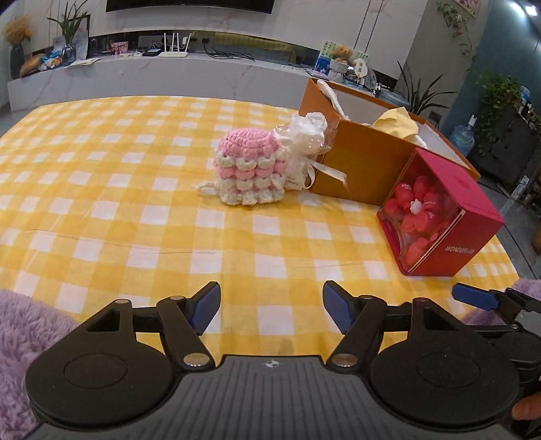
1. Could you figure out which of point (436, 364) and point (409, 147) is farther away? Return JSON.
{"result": "point (409, 147)"}
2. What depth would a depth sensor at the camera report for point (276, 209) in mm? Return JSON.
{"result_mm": 303}
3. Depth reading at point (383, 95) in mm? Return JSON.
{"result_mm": 1461}
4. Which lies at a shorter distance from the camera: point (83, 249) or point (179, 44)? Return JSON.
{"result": "point (83, 249)"}
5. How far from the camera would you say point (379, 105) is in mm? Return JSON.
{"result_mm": 438}
